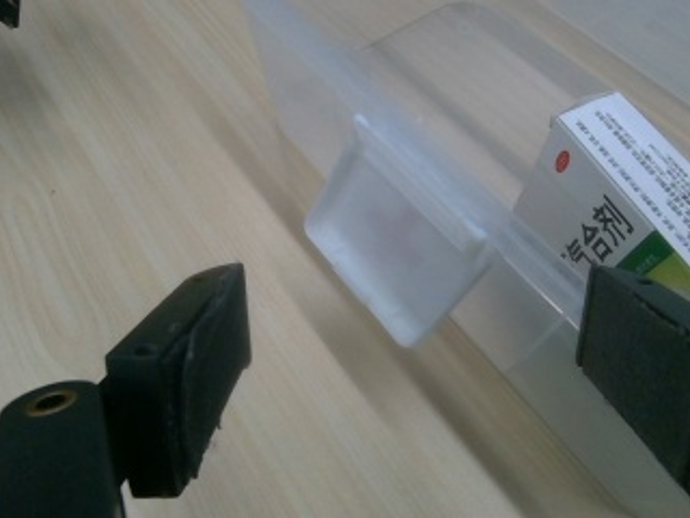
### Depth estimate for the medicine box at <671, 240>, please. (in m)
0.131 meters.

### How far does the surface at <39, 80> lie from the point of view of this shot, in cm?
31.9 centimeters.

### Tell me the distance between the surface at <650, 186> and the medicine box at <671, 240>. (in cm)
1.9 centimeters.

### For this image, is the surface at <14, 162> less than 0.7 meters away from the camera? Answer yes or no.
Yes.

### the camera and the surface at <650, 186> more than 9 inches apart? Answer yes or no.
No.

